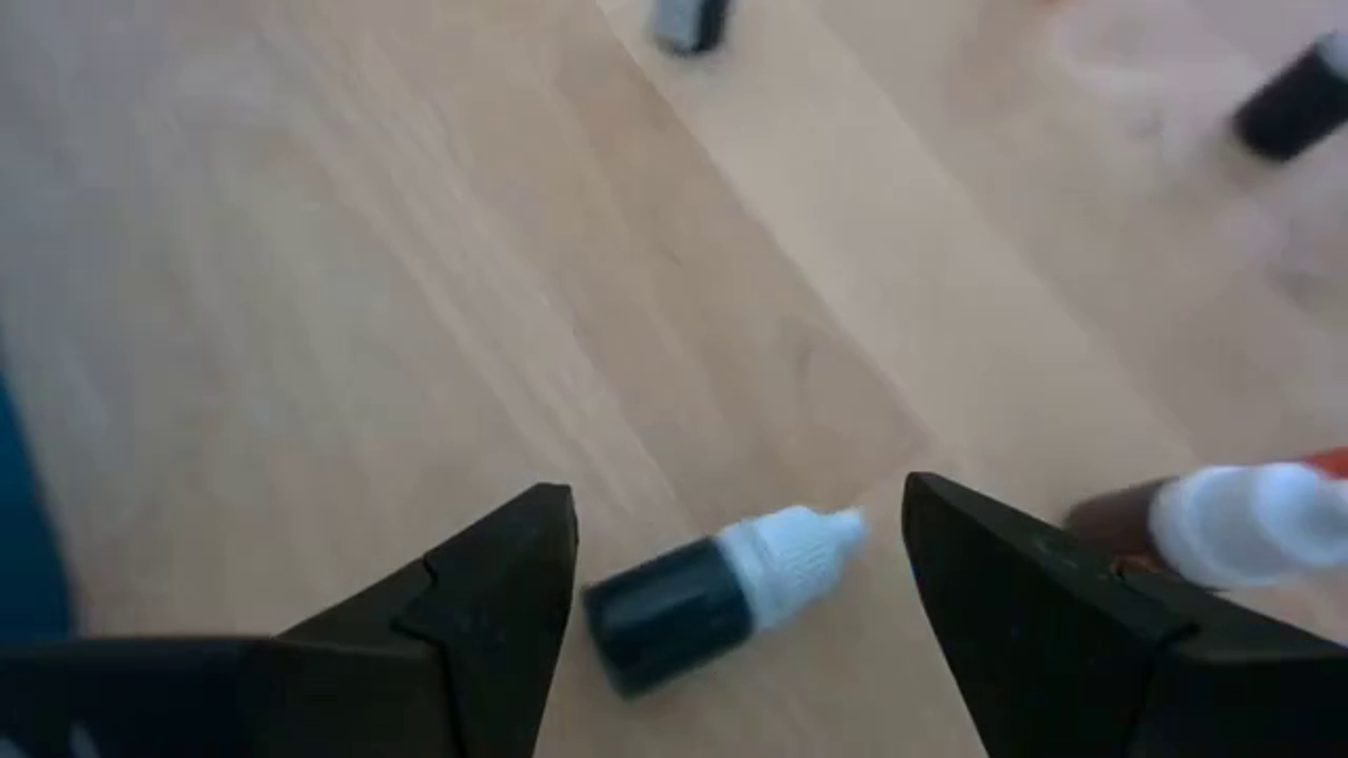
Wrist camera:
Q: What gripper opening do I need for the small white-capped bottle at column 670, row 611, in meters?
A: 0.017 m.
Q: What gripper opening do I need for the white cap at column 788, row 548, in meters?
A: 0.015 m.
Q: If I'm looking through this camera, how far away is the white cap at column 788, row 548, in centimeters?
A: 11.1 cm.
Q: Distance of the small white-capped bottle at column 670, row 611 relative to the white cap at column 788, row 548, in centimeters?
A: 2.2 cm.
